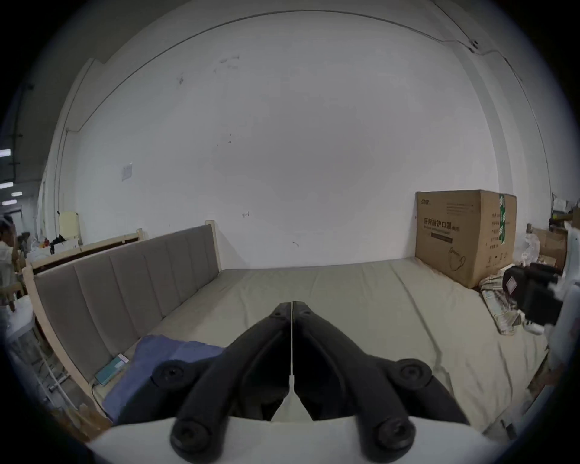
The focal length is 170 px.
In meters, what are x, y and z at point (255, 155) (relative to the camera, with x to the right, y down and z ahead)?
(-0.236, -0.530, 1.091)

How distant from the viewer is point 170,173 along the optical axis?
115.9 centimetres

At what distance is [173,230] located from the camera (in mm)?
1238

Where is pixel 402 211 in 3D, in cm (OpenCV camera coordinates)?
(81.5, -15.6, 106.7)

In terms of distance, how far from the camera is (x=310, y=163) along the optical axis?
3.518 ft

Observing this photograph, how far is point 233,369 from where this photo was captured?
49 millimetres

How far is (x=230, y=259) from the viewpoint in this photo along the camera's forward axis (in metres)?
1.229

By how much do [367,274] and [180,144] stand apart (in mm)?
1681

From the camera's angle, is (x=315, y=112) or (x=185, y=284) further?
(x=315, y=112)

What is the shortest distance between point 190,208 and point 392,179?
152.3cm

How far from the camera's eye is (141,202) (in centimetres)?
122.8

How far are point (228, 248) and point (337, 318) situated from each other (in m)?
0.924

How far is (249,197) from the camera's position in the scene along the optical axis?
114.3 cm

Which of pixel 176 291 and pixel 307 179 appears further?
pixel 307 179

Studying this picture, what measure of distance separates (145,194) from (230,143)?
3.219 feet

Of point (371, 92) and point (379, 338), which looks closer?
point (379, 338)

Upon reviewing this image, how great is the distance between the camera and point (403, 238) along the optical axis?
3.598 ft

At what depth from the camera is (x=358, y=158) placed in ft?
3.403

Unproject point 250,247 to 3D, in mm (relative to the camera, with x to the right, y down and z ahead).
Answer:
(-284, 103, 1200)

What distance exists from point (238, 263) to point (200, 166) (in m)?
0.799

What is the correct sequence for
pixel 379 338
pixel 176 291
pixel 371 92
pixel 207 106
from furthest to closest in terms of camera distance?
pixel 207 106 → pixel 371 92 → pixel 176 291 → pixel 379 338

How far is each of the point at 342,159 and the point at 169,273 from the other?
1.214 metres

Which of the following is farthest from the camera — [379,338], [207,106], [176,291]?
[207,106]
